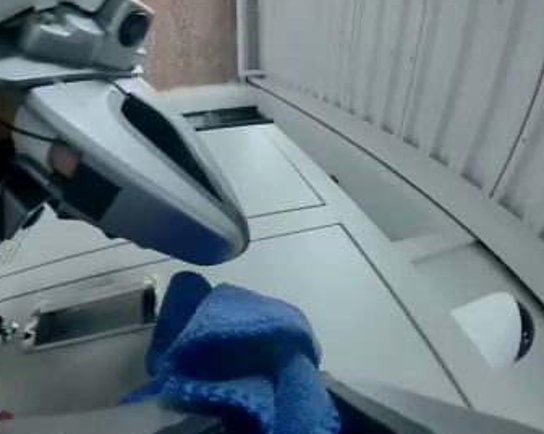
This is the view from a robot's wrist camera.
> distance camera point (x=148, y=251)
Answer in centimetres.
18.5 cm
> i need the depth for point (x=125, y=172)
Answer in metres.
0.078 m
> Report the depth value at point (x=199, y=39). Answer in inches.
146.5 in
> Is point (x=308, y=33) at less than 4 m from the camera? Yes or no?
yes
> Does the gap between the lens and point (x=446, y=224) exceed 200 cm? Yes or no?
no
